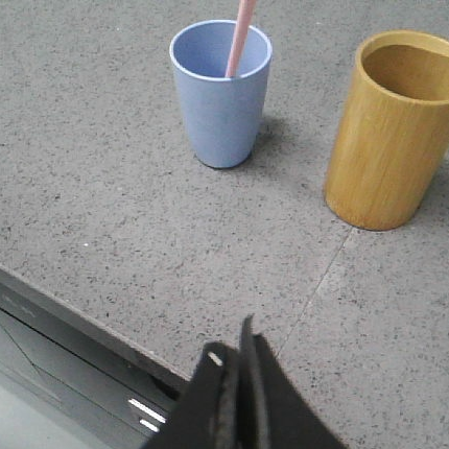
**Could you tell me the width of the holder at pixel (398, 130)?
A. 0.04 m
B. 0.08 m**
B. 0.08 m

**Tell me the distance from the viewpoint to the holder at pixel (398, 130).
A. 0.69 m
B. 0.34 m
C. 0.48 m**
B. 0.34 m

**How far back from the lens is the cup at pixel (218, 94)?
A. 0.08 m
B. 0.17 m
C. 0.04 m
D. 0.38 m**
D. 0.38 m

**What's the span of the holder at pixel (398, 130) along its longest direction?
A. 0.15 m
B. 0.07 m
C. 0.03 m
D. 0.31 m**
A. 0.15 m

**Work out how far the holder at pixel (398, 130) is from the cup at pixel (218, 94).
A. 0.23 m
B. 0.13 m**
B. 0.13 m

